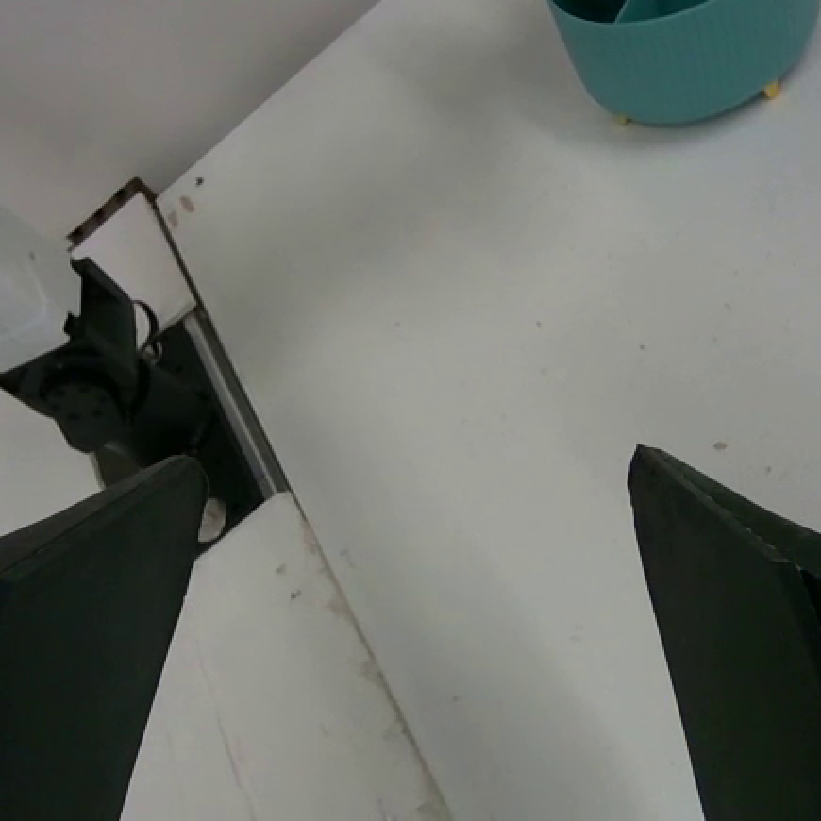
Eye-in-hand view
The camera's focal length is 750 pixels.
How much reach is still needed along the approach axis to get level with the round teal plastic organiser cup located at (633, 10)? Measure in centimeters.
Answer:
34.2
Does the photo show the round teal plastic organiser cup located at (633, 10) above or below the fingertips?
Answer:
above
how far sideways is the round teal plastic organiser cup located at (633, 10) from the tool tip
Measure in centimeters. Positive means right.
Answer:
+11.5
